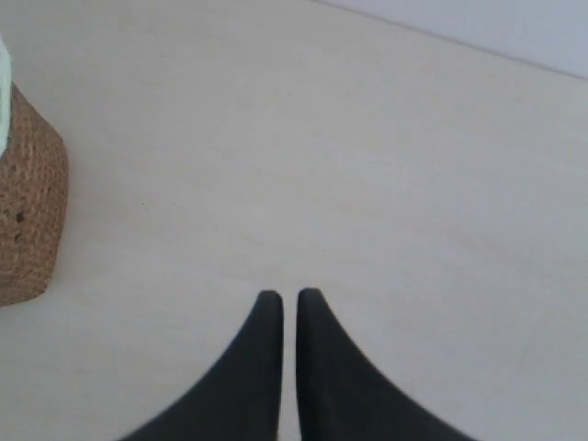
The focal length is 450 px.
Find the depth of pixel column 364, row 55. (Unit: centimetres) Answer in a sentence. Seen from the camera, pixel column 364, row 55 lies at a depth of 52.8cm.
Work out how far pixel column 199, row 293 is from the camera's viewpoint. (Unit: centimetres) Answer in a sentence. Seen from the camera, pixel column 199, row 293 lies at a depth of 42.2cm.
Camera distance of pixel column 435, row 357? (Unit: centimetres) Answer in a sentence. The range from the camera to pixel column 435, row 357 is 42.4cm.
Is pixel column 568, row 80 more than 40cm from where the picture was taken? yes
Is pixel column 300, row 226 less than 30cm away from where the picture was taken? no
